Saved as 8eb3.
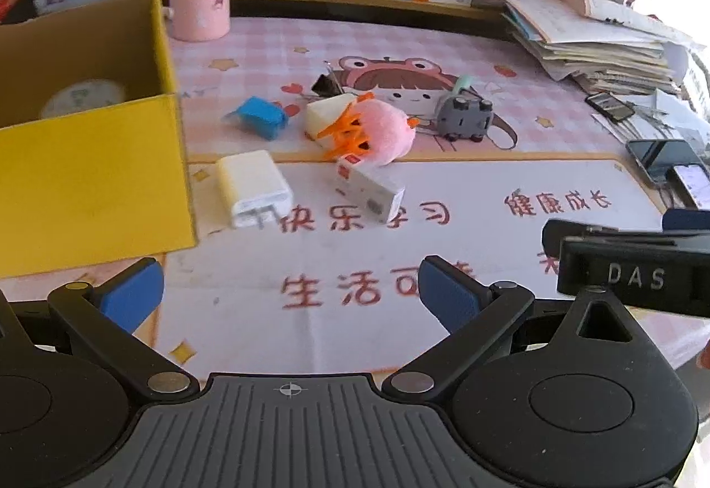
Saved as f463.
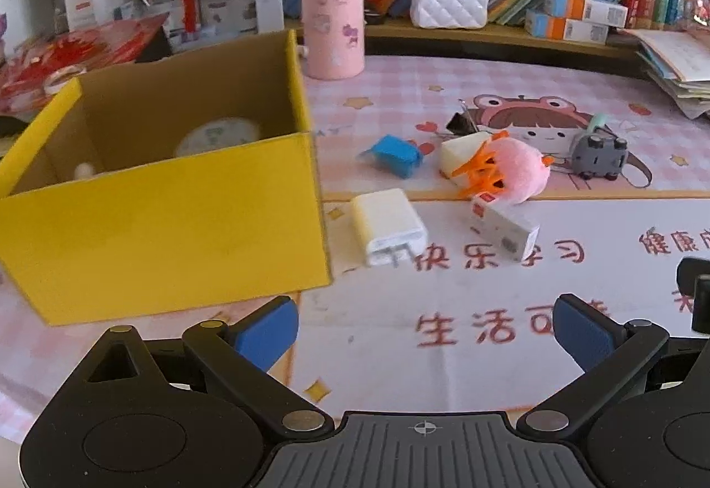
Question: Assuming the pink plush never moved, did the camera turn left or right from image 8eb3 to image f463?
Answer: Left.

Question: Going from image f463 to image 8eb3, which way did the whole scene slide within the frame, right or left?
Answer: Left.

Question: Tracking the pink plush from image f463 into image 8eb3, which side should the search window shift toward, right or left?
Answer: Left.

